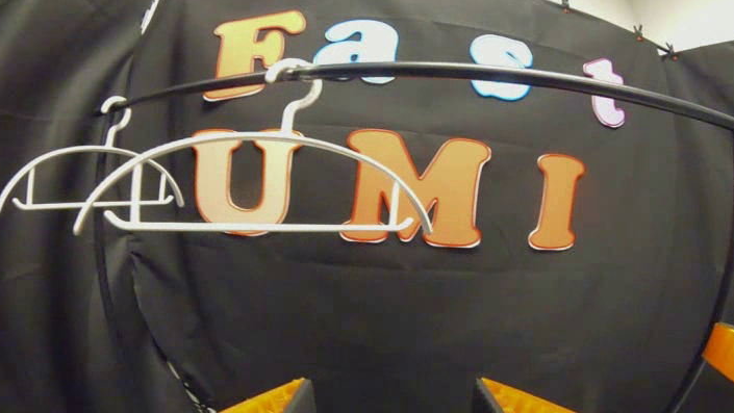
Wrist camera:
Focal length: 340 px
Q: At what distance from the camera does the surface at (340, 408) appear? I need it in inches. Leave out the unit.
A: 31.3
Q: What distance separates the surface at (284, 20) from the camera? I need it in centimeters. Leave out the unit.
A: 72.3
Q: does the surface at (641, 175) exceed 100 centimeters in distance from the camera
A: no
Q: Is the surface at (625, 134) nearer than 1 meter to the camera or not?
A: yes
